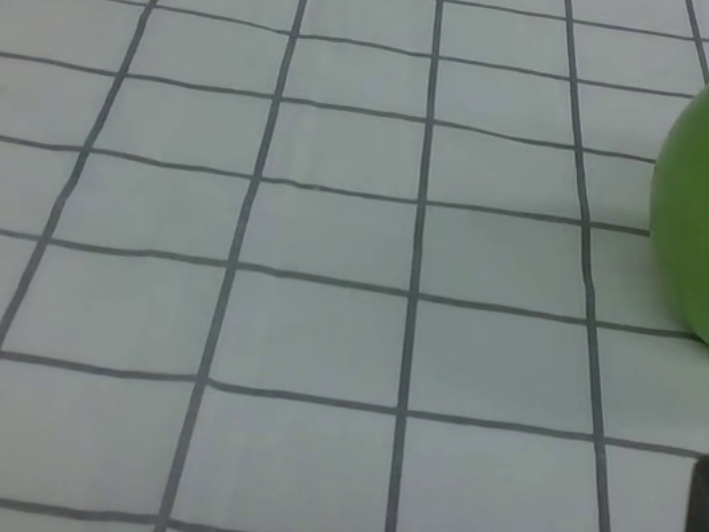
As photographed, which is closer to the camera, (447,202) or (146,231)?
(146,231)

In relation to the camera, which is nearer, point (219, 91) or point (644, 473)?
point (644, 473)

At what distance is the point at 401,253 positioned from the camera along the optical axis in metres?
0.32

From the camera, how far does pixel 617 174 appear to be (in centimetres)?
35.9

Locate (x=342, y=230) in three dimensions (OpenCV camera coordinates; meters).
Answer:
(-0.003, -0.010, 0.324)

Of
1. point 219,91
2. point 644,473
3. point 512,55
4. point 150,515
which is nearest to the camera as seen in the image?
point 150,515

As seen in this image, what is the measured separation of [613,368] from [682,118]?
0.210ft

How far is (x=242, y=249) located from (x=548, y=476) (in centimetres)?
9.9

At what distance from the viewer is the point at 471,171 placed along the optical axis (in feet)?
1.15

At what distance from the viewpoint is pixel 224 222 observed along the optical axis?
1.048 feet

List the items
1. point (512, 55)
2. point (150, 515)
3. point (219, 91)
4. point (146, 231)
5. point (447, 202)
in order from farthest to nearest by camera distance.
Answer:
1. point (512, 55)
2. point (219, 91)
3. point (447, 202)
4. point (146, 231)
5. point (150, 515)

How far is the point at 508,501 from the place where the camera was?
26.5 cm

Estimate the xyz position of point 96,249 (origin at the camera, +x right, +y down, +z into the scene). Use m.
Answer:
(-0.065, -0.004, 0.307)

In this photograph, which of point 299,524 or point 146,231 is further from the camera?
point 146,231

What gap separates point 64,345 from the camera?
0.924 feet

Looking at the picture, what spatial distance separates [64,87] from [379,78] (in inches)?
3.77

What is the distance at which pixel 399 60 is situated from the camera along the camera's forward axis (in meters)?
0.39

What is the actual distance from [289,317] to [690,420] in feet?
0.33

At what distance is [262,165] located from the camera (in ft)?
1.11

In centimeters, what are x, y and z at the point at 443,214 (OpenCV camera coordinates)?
(2.5, -1.4, 33.4)

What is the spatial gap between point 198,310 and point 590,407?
0.321ft

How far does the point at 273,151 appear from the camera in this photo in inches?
13.58
